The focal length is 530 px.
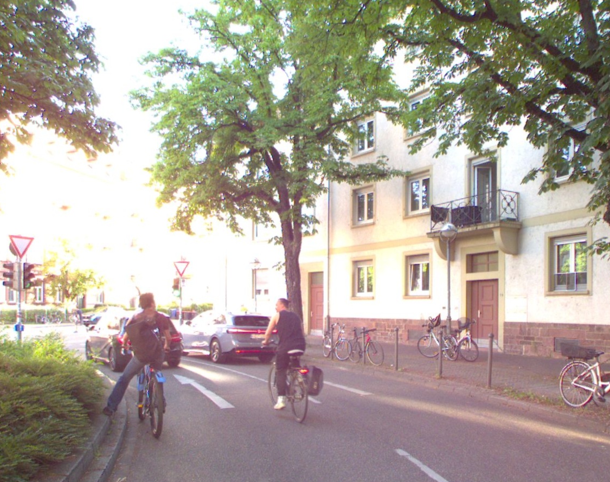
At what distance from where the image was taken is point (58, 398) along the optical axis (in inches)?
198

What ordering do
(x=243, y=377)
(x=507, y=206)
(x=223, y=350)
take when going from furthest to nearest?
(x=507, y=206), (x=223, y=350), (x=243, y=377)

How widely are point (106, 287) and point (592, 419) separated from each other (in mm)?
49269

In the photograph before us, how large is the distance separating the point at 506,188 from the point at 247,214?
10.6m

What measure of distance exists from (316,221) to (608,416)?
1397cm

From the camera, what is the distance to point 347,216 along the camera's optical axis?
917 inches

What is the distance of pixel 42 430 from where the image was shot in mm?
4321

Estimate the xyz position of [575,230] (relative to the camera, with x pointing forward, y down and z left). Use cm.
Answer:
(1434, -23, -727)

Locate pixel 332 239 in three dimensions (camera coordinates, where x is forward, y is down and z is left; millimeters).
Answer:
(23864, 19, -1226)

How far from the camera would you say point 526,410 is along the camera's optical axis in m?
7.90

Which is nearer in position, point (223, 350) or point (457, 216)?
point (223, 350)

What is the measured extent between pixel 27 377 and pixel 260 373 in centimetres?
738

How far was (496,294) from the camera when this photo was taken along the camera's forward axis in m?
17.0

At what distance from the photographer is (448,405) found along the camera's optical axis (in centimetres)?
829

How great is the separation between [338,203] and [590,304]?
39.9 ft

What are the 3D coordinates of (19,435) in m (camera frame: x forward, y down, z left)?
(4.07, 1.55, 2.31)

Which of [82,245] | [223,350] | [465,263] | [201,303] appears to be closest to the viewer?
[223,350]

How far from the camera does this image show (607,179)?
29.1ft

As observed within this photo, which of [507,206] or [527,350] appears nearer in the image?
[527,350]

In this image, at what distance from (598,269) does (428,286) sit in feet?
22.0

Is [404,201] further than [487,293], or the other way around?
[404,201]

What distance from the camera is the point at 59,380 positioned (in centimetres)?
563

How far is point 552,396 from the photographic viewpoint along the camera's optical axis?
844cm
